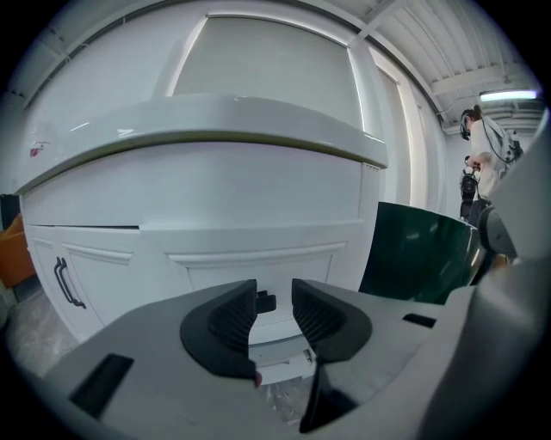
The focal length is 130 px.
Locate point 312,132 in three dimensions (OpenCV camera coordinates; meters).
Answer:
(0.045, -0.102, 0.134)

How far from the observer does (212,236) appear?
134 mm

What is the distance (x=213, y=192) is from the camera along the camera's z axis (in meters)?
0.129

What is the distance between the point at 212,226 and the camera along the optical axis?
134 millimetres

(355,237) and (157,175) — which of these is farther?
(355,237)

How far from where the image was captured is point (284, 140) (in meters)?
0.136

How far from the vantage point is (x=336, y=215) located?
17.1 cm

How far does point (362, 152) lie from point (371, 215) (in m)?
0.102

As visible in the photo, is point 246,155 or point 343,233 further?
point 343,233

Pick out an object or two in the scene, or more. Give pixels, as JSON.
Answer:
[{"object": "knob", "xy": [265, 302]}, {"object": "green bin", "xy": [422, 253]}]

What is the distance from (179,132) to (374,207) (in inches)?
11.30

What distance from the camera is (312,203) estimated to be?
15.9 cm

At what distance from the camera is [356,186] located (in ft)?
0.562

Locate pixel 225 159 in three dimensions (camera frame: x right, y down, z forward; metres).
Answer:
(-0.052, -0.063, 0.126)

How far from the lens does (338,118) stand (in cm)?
78.9

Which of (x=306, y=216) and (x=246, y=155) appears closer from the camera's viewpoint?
(x=246, y=155)

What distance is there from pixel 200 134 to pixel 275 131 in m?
0.080

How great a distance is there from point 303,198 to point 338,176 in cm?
6.2
